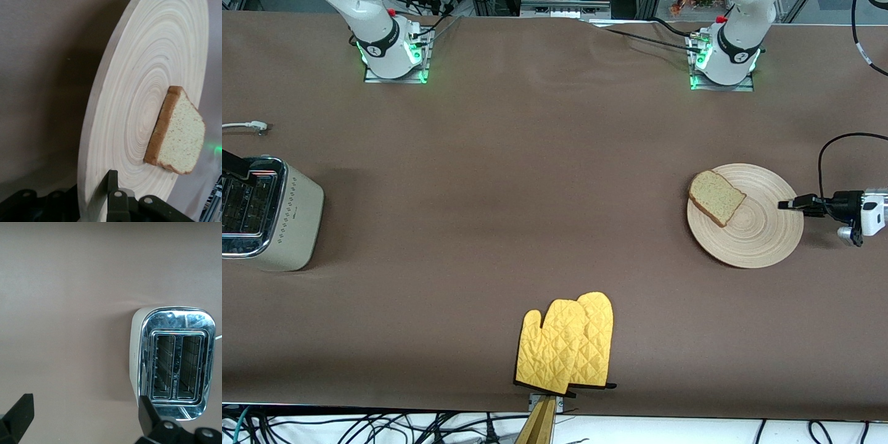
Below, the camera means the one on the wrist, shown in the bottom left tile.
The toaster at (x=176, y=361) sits 26 cm from the gripper's fingertips.
